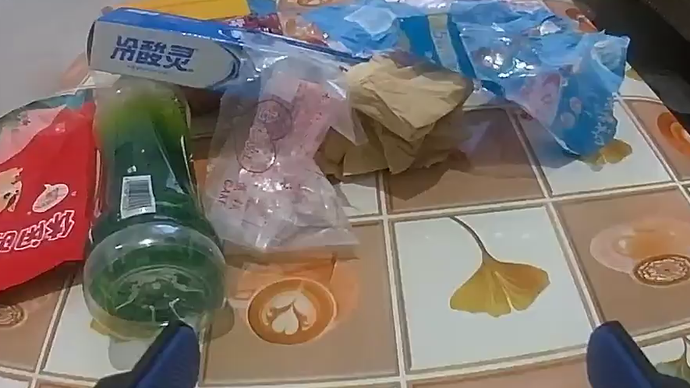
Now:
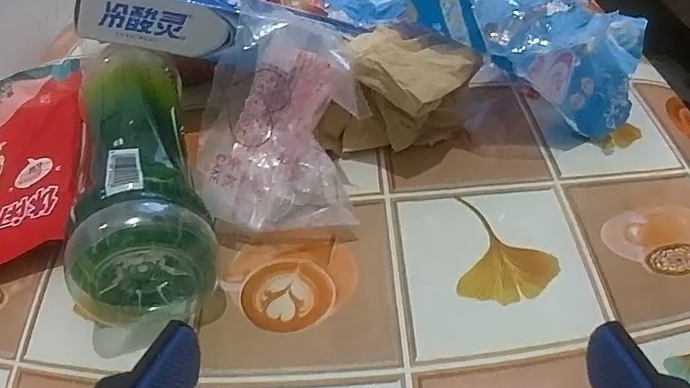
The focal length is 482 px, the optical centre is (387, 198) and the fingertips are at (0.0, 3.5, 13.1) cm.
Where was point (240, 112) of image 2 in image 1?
[245, 140]
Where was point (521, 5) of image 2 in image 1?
[509, 31]
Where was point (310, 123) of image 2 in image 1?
[311, 149]
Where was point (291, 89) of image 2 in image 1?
[292, 117]
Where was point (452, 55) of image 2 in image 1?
[443, 82]
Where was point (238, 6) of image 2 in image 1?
[242, 39]
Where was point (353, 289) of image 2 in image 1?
[353, 304]
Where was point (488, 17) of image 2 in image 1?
[479, 43]
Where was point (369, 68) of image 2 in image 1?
[366, 96]
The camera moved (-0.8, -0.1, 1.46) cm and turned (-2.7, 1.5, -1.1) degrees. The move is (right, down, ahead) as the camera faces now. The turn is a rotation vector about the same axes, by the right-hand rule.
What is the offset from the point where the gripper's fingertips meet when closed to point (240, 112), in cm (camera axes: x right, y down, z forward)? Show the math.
Match in image 1: (245, 140)
Lens distortion: small
Without the rotation = (245, 140) rotated by (2.7, -1.5, 1.1) degrees = (232, 113)
Disparity in x = 232 − 240 = -8 px, too small to triangulate
Estimated depth ≈ 23.0 cm
Right of the camera ≈ -7.3 cm
Down from the camera ≈ -4.3 cm
From the fingertips = (right, down, depth) − fingertips = (-7.3, -4.3, 23.0) − (0.0, 3.5, 13.1) = (-7.3, -7.8, 9.9) cm
Would closing now pinch that exact spot? no
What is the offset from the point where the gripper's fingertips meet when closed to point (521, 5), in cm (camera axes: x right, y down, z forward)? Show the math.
Match in image 1: (509, 31)
Lens distortion: too large to triangulate
Estimated depth ≈ 24.6 cm
Right of the camera ≈ 7.5 cm
Down from the camera ≈ -10.7 cm
From the fingertips = (right, down, depth) − fingertips = (7.5, -10.7, 24.6) − (0.0, 3.5, 13.1) = (7.5, -14.2, 11.5) cm
Would closing now pinch that exact spot? no
